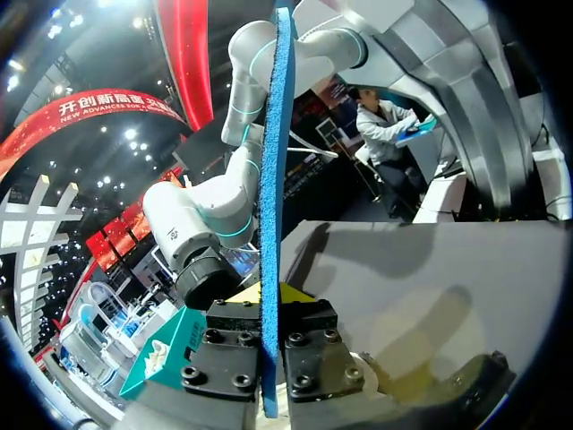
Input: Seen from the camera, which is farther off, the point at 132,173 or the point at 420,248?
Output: The point at 132,173.
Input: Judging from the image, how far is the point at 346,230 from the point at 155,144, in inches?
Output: 236.8 in.
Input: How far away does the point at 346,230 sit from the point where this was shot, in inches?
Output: 22.5 in.
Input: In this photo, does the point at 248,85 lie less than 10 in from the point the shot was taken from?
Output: No.
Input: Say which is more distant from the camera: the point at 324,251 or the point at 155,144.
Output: The point at 155,144.
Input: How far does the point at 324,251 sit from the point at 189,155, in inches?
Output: 83.6 in.
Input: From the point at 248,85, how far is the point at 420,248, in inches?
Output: 19.9 in.
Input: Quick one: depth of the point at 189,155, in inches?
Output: 81.2 in.
